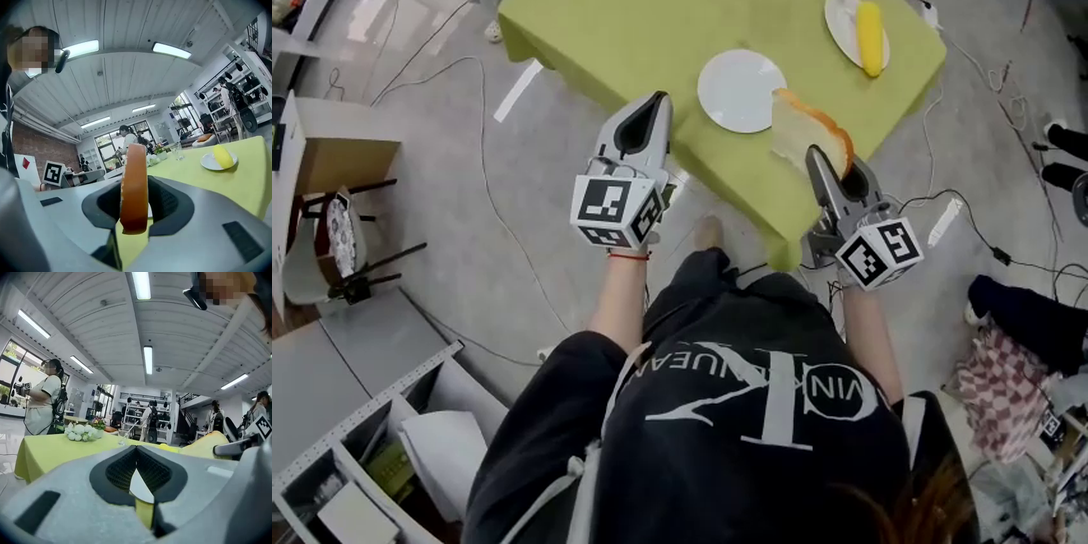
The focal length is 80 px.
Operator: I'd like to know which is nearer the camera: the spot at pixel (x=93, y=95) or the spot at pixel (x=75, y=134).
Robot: The spot at pixel (x=93, y=95)
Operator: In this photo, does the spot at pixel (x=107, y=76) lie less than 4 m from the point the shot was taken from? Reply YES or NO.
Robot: YES
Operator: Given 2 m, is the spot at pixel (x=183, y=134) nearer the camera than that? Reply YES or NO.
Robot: NO
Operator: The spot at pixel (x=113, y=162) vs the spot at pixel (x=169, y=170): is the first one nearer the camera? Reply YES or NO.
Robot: NO
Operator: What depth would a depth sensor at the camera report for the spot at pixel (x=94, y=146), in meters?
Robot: ~4.23 m
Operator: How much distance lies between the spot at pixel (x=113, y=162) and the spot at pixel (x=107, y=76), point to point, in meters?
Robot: ~4.15 m
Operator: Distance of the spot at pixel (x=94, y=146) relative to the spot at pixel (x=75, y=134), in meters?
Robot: ~1.26 m
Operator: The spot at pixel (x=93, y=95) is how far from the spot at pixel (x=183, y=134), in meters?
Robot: ~5.44 m
